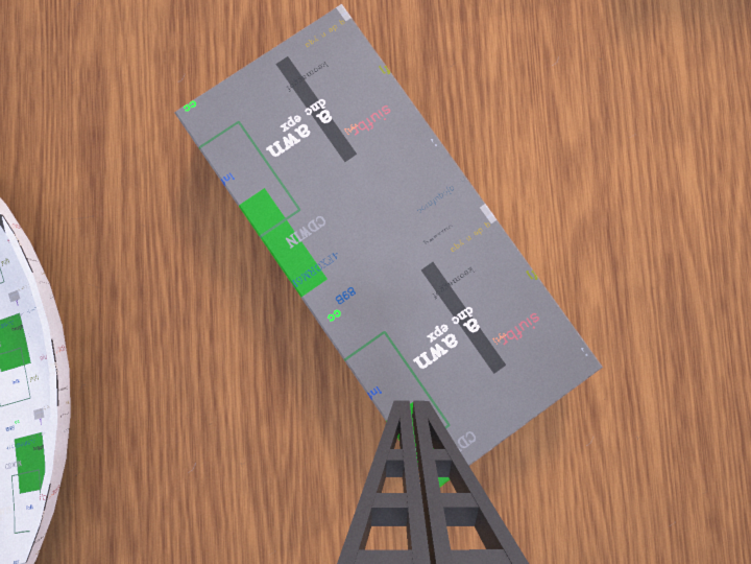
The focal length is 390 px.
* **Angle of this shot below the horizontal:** 86 degrees
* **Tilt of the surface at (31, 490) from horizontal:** 20 degrees
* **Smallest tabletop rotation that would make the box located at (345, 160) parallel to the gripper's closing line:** 55 degrees
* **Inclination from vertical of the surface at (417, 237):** 90 degrees
